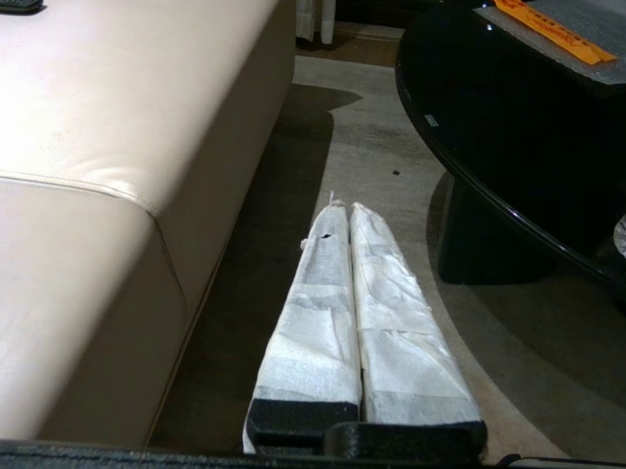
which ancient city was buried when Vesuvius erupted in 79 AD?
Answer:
Pompeii was buried by that eruption, along with nearby Herculaneum.
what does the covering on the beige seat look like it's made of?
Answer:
It looks like leather or imitation leather.
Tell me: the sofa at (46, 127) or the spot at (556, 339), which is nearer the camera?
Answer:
The sofa at (46, 127)
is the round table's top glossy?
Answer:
Yes, it's glossy.
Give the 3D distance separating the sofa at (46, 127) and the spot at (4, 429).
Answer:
Approx. 14.4 inches
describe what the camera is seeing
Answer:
A gripper with two fingers wrapped in whitish material points down at a floor between a beige upholstered seat and a dark, shiny table.
